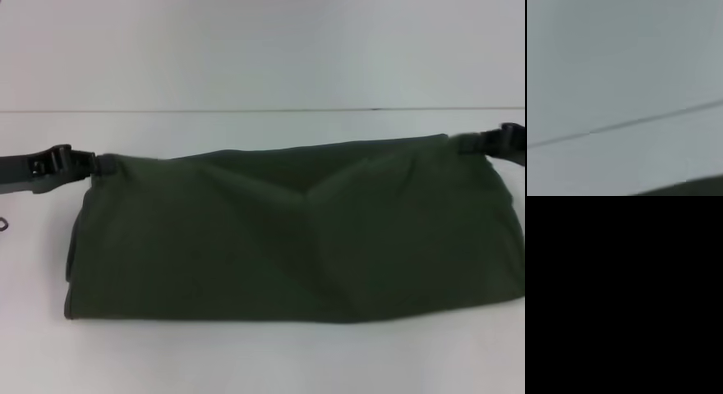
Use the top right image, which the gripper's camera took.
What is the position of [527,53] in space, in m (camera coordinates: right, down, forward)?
(-0.159, -0.072, 0.732)

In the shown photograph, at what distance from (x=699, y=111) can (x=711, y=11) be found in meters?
0.128

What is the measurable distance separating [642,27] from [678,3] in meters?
0.052

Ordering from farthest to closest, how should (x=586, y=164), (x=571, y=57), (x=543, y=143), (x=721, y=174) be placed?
(x=571, y=57) → (x=543, y=143) → (x=586, y=164) → (x=721, y=174)

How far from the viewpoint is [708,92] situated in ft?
1.379

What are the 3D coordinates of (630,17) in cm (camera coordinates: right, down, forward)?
(0.6, -10.4, 58.7)

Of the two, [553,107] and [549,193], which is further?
[553,107]

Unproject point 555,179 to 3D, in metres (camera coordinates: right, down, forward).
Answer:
(-0.075, 0.087, 0.492)

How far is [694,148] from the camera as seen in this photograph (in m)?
0.393

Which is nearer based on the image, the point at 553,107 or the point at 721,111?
the point at 721,111

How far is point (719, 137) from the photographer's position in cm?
38.3

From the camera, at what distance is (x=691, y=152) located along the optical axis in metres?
0.393

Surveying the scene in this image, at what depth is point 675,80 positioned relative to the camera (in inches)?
18.06

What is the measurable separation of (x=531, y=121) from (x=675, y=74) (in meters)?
0.226

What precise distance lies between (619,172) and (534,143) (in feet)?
0.542

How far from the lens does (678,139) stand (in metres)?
0.410

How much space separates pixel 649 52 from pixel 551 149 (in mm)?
160

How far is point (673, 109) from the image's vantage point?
1.432 feet

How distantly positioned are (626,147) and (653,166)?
46 millimetres

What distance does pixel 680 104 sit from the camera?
1.428ft

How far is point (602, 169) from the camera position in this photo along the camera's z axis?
0.453m

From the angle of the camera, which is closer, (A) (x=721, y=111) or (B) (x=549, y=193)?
(A) (x=721, y=111)

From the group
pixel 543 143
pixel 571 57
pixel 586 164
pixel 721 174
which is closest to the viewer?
pixel 721 174
